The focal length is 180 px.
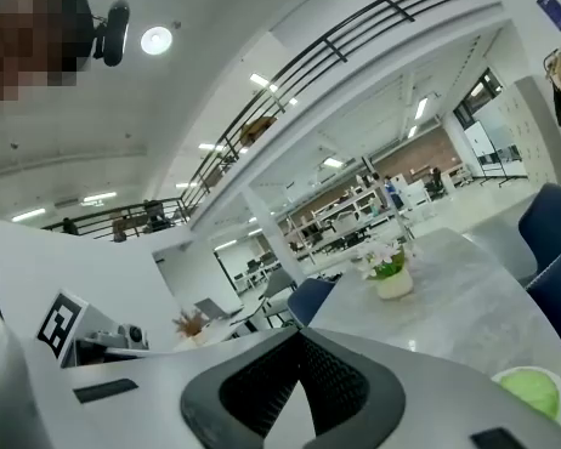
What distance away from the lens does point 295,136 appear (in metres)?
2.71

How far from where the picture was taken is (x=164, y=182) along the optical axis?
5.43 m

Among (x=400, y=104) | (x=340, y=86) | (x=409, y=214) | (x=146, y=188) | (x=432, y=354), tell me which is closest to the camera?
(x=432, y=354)

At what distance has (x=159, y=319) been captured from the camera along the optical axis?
2.16m

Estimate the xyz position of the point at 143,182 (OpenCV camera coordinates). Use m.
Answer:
(-4.362, -1.380, 5.188)

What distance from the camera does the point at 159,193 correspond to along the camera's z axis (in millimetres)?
5662

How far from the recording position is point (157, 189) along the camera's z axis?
214.13 inches

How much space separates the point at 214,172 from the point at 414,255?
4334mm

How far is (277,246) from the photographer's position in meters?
3.25

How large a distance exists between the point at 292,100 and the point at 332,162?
191.4 cm

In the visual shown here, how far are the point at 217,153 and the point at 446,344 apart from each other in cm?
432.9

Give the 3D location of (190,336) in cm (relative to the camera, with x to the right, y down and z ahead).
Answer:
(-64.0, 75.6, 107.5)

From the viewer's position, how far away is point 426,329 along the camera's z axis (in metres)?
0.30

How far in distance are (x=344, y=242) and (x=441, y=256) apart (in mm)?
3741

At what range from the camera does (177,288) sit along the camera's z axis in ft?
14.25

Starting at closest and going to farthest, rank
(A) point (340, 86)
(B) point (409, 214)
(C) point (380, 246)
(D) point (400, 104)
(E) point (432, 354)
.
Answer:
(E) point (432, 354)
(C) point (380, 246)
(A) point (340, 86)
(D) point (400, 104)
(B) point (409, 214)

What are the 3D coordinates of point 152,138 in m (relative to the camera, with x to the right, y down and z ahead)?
(-3.407, -2.288, 4.208)

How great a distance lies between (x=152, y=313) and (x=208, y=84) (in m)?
4.44

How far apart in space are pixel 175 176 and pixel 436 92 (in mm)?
7253

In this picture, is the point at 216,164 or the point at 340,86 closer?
the point at 340,86

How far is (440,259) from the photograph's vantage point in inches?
20.54

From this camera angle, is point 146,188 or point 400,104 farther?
point 146,188
